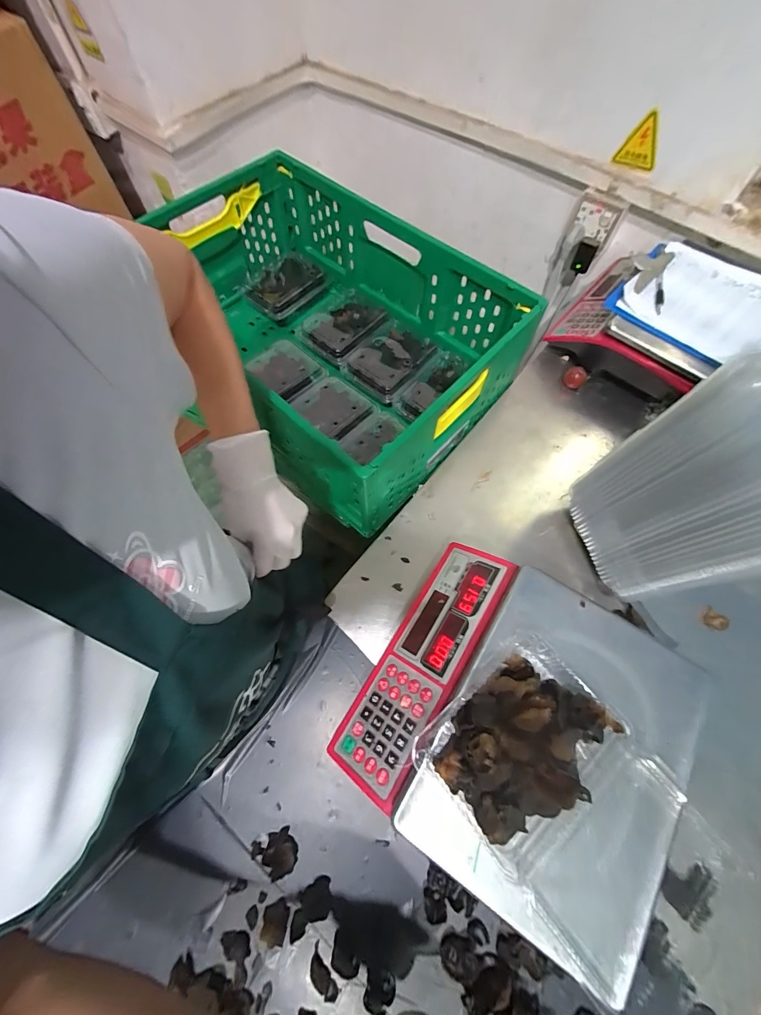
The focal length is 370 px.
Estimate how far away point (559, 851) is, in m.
0.298
